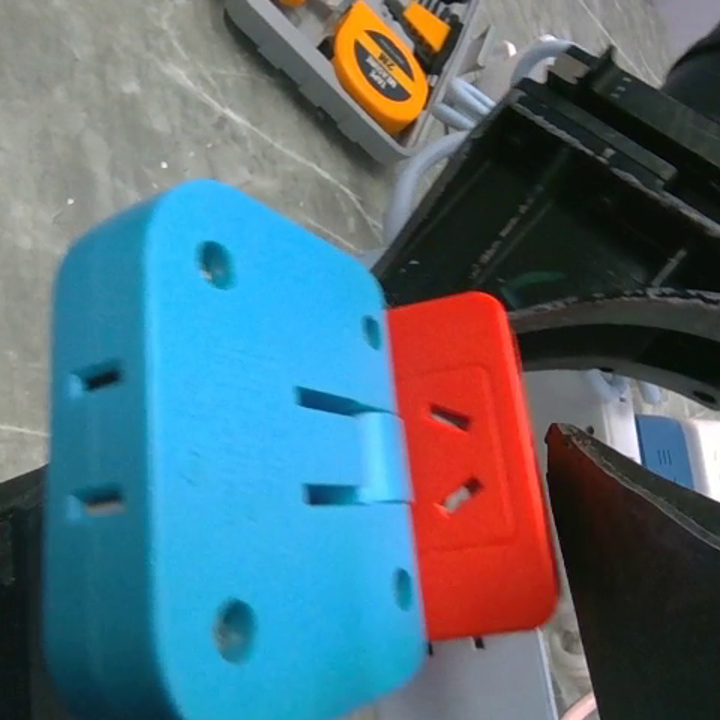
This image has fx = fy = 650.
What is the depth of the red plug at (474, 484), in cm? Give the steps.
Real size ≈ 5.7 cm
Endpoints: (448, 296), (496, 632)
Size in the image = sqrt((496 - 448)^2 + (632 - 296)^2) = 339 px
Depth = focal length * real size / size in the image = 650 * 5.7 / 339 = 10.9 cm
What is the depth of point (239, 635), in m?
0.07
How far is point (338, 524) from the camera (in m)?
0.08
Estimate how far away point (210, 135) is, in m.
0.29
